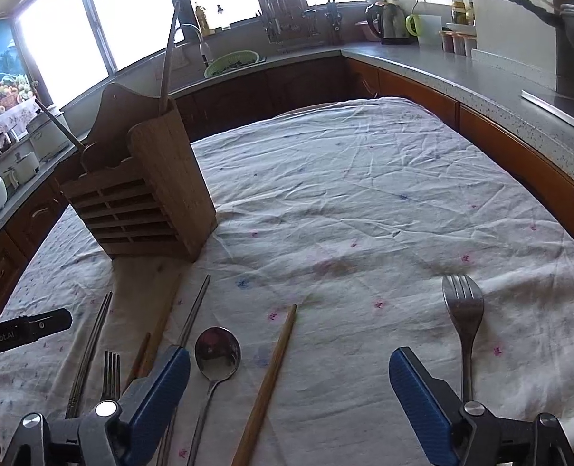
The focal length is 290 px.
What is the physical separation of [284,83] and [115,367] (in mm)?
1332

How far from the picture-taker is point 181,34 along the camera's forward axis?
1479 millimetres

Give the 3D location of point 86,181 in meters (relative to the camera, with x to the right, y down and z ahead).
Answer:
(-0.194, -0.056, 0.235)

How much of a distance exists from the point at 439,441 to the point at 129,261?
331 millimetres

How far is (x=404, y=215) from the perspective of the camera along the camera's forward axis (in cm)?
25.2

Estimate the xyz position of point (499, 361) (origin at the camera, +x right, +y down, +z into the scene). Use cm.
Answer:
(13.1, 7.3, 13.1)

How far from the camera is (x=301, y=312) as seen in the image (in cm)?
19.9

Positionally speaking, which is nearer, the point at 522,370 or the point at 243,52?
the point at 522,370

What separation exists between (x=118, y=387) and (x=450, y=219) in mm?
312

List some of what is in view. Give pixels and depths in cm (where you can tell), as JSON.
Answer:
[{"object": "small fork", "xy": [111, 374], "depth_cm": 18.1}, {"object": "table", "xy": [377, 181], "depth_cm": 30.3}, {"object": "wooden chopstick", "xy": [256, 414], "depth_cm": 14.6}, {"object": "kettle", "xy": [387, 22]}, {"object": "spoon", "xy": [216, 357], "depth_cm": 17.2}, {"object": "wooden utensil holder", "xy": [144, 200], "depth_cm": 23.6}]

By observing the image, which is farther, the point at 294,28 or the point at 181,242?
the point at 294,28

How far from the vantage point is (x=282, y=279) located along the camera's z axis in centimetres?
22.8

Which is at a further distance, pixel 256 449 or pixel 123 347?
pixel 123 347

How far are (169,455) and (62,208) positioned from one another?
1438mm

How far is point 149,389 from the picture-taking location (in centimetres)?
7.3

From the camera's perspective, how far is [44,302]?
11.38 inches

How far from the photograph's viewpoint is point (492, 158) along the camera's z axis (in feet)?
1.240

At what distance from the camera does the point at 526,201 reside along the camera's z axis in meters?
0.227
